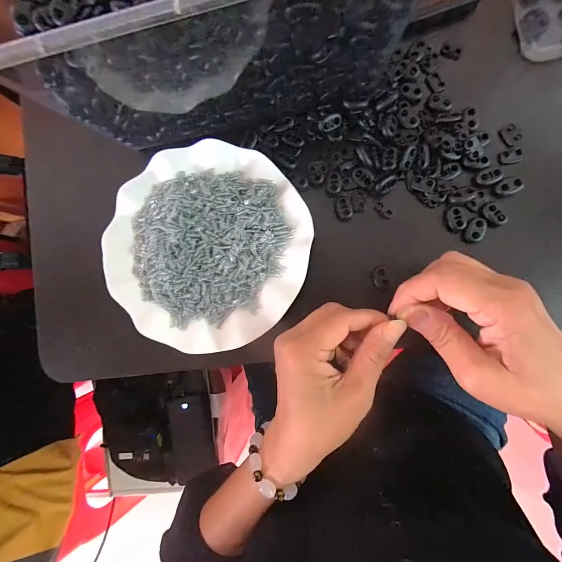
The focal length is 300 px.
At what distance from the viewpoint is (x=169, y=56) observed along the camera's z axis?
19.1 cm

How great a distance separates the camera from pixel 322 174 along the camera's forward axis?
0.900 feet

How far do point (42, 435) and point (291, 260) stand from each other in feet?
2.321

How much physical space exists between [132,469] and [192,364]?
0.723 ft

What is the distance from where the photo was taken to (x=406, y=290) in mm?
200

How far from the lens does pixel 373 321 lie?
0.695 feet

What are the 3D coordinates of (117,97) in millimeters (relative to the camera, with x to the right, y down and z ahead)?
(-119, -133, 219)

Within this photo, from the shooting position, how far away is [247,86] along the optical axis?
9.38 inches

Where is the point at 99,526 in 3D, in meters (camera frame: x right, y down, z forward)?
(-0.440, 0.595, 0.731)

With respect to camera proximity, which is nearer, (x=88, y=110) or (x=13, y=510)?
(x=88, y=110)

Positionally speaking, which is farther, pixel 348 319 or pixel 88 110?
pixel 88 110

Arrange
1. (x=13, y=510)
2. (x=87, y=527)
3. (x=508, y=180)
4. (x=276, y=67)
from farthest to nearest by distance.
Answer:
(x=87, y=527)
(x=13, y=510)
(x=508, y=180)
(x=276, y=67)

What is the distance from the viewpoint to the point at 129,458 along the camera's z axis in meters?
0.567

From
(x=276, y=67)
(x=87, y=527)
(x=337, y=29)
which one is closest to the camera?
(x=337, y=29)

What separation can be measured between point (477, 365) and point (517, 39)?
28.4 cm

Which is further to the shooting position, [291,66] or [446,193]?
[446,193]

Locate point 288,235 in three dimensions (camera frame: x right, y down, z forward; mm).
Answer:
(6, -39, 259)

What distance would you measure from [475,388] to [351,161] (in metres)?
0.201

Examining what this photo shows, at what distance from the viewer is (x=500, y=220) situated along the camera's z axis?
25.0 centimetres

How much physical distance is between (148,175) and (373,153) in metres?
0.205

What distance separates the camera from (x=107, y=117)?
242mm

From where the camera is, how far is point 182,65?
0.653 ft

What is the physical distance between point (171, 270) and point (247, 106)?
15.6 cm
